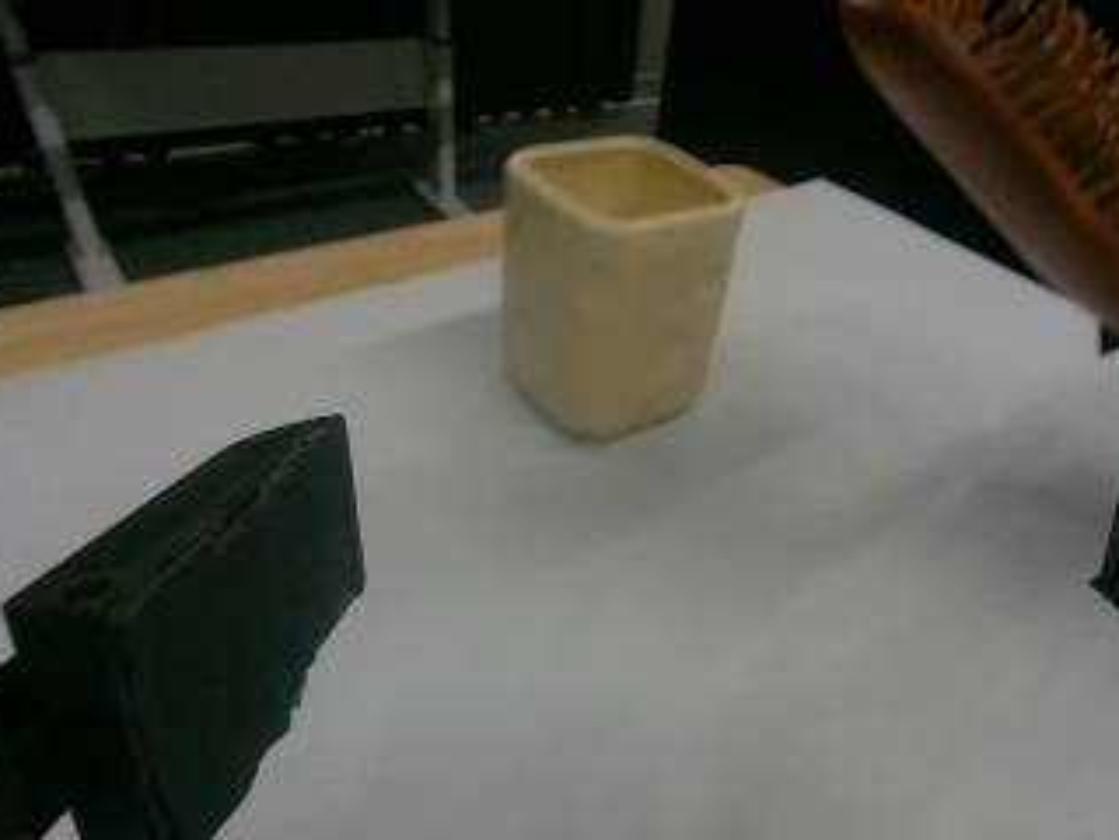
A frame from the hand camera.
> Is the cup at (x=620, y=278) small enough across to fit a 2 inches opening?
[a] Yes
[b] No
[b] No
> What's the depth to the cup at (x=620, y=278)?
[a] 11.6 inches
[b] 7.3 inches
[a] 11.6 inches
